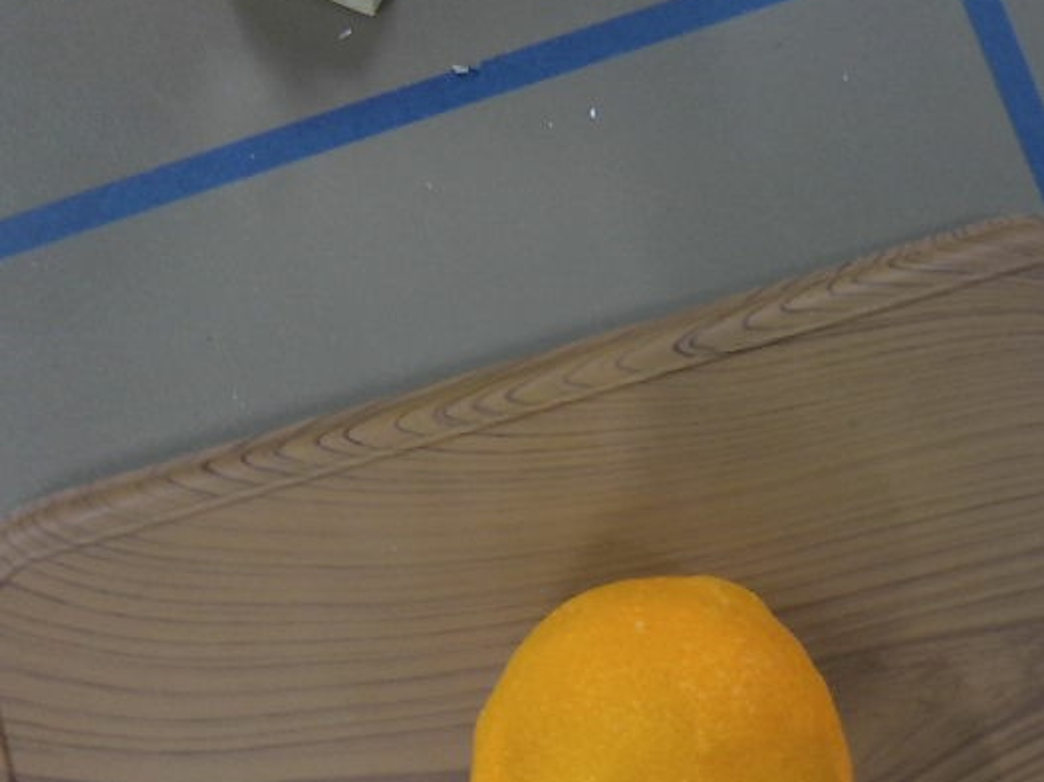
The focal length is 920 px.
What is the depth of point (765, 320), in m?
0.218
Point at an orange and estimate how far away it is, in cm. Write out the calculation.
Pixel: (659, 703)
Edges: (487, 701), (832, 701)
Span in pixels = 832 - 487 = 345 px
Actual span ≈ 6.4 cm
Distance = focal length * actual span / span in pixels = 920 * 6.4 / 345 = 17.1 cm
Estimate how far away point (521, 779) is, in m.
0.157
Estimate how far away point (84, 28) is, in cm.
23.2
